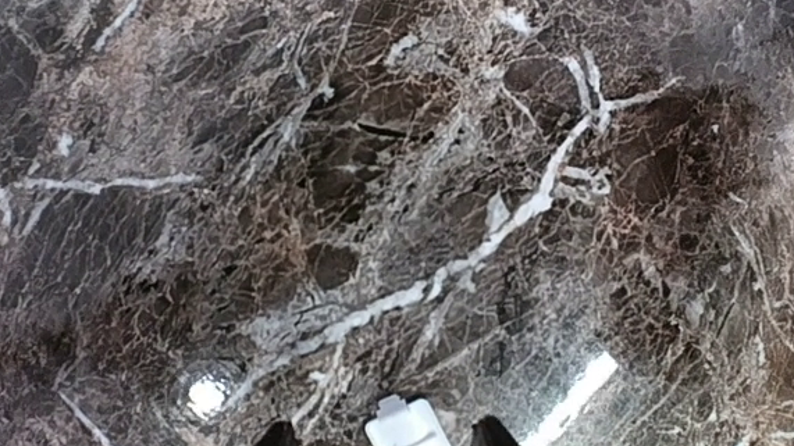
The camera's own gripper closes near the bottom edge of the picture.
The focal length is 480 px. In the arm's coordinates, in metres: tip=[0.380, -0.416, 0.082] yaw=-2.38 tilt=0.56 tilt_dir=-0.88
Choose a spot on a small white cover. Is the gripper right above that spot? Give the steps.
Small white cover: at (406, 435)
Where the gripper would land: (377, 372)
Error right in the image ≈ 0.009 m
Error up in the image ≈ -0.024 m
Image right, in the arm's axes = (cos(yaw), sin(yaw)) = (cos(-2.38), sin(-2.38)) = (-0.724, -0.690)
Image up, in the arm's axes = (-sin(yaw), cos(yaw)) = (0.690, -0.724)
Move = error right · image right + error up · image up = 0.009 · (-0.724, -0.690) + (-0.024) · (0.690, -0.724) = (-0.023, 0.011) m
Goal = tip + move = (0.380, -0.416) + (-0.023, 0.011) = (0.357, -0.405) m
Distance to move = √((-0.023)² + 0.011²) = 0.025 m
Lined up (within 0.02 m)? 0.025 ≥ 0.02, so no
